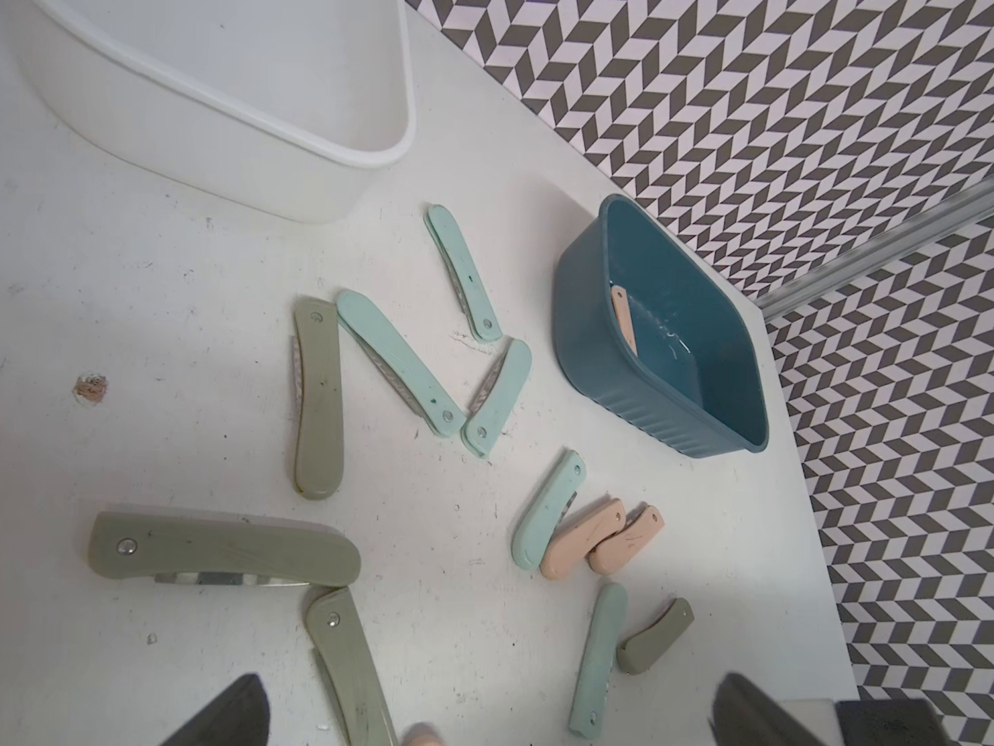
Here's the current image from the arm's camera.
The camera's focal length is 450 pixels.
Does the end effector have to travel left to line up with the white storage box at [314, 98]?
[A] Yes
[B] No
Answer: A
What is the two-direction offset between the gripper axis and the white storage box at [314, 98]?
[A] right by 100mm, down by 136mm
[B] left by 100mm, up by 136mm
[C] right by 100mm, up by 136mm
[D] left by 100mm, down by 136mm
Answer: B
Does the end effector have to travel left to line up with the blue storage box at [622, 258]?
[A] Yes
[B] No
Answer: B
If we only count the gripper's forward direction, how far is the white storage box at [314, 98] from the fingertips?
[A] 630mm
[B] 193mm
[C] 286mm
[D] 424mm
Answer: C
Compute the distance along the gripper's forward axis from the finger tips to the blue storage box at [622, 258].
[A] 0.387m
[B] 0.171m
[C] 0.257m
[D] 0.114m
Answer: A
